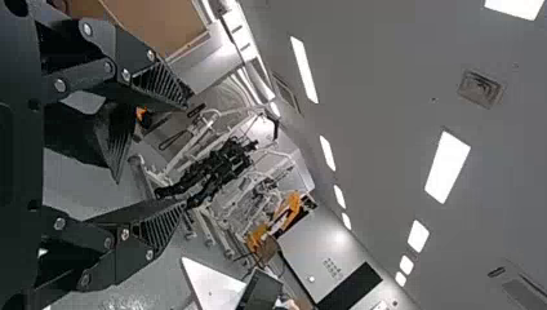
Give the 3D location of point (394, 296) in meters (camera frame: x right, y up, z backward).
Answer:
(3.313, -4.071, -7.932)

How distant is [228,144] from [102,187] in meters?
1.33

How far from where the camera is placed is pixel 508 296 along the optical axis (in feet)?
11.18

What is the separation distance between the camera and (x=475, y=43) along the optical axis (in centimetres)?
182.3

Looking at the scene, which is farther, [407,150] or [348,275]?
[348,275]

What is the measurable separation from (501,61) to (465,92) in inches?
15.19

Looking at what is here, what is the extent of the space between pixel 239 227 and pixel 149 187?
2758mm

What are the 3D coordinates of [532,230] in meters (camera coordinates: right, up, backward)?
(2.230, -0.674, -2.442)

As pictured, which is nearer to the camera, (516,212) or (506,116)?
(506,116)

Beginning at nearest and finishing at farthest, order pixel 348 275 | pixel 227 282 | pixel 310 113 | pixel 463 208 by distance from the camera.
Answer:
pixel 227 282 → pixel 463 208 → pixel 310 113 → pixel 348 275

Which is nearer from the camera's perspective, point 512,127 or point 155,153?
point 512,127

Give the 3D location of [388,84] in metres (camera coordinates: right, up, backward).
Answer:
(1.151, 0.717, -2.896)

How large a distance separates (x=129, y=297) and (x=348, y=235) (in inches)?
298.33

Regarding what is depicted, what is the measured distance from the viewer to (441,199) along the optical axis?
10.707ft

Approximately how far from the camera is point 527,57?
1.62 meters

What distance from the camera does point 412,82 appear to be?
256.7cm

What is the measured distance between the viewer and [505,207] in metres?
2.55

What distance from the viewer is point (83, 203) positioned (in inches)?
81.69

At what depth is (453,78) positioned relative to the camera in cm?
214.8

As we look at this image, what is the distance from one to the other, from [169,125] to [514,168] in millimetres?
5109

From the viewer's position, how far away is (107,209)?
2.31 m

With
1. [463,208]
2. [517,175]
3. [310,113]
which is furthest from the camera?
[310,113]

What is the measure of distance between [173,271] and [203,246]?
3.639 feet
